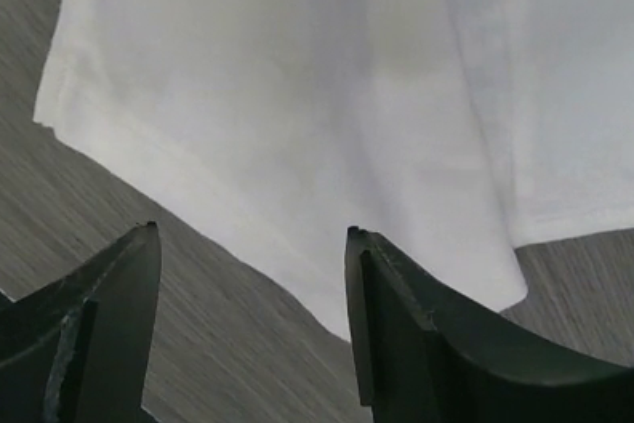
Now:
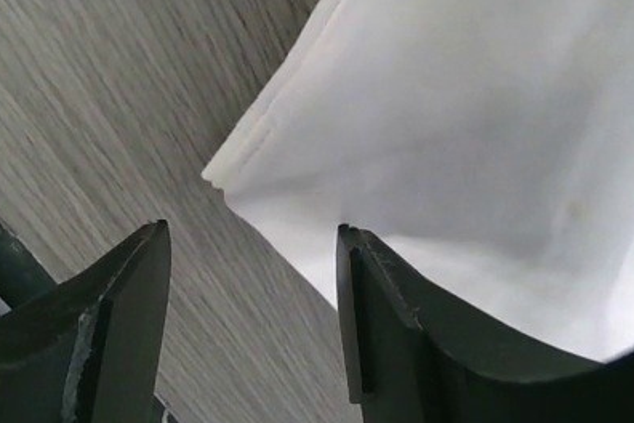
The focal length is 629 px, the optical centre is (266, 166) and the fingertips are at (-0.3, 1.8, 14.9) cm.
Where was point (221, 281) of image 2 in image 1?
[85, 217]
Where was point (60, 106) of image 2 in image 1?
out of view
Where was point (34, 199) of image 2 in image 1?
out of view
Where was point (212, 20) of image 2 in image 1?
out of view
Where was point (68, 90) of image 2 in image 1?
out of view
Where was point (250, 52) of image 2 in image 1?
[37, 12]
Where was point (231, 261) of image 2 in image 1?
[86, 196]
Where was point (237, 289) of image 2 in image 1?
[99, 221]
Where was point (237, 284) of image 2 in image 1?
[97, 216]
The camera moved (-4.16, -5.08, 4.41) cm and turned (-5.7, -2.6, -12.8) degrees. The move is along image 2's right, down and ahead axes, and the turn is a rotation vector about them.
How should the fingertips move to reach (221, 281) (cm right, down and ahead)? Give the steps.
In image 1: (85, 217)
Lens distortion: small
With the camera's turn undone = (85, 217) rotated by (5.7, 2.6, 12.8) degrees = (116, 117)
Shift in y = 117 - 281 = -164 px
Pixels from centre = 117 - 166 = -49 px
Depth = (focal length · move down - pixels from centre · move ahead) / shift = (629 · (-5.08) - (-49) · 4.41) / (-164) = (-3195.32 - (-216.09)) / (-164) = -2979.23 / (-164) = 18.2 cm
Right of the camera = (x - centre x) · depth / focal length = (221 - 266) · 18.2 / 629 = -1.3 cm
Down from the camera = (y - centre y) · depth / focal length = (281 - 166) · 18.2 / 629 = 3.3 cm
Offset = (right, down, depth) - fingertips = (-1.3, 3.3, 18.2) - (-0.3, 1.8, 14.9) = (-1.0, 1.5, 3.3) cm
If I closed now, would that point be between the fingertips? no
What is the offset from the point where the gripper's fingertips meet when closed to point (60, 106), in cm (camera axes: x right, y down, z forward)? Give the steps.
In image 1: out of view, so can't triangulate
Estimated depth ≈ 14.8 cm
Right of the camera = (x - centre x) · depth / focal length = (60 - 266) · 14.8 / 629 = -4.8 cm
Down from the camera = (y - centre y) · depth / focal length = (106 - 166) · 14.8 / 629 = -1.4 cm
Offset = (right, down, depth) - fingertips = (-4.8, -1.4, 14.8) - (-0.3, 1.8, 14.9) = (-4.5, -3.2, -0.1) cm
If I closed now, would that point be between the fingertips? no
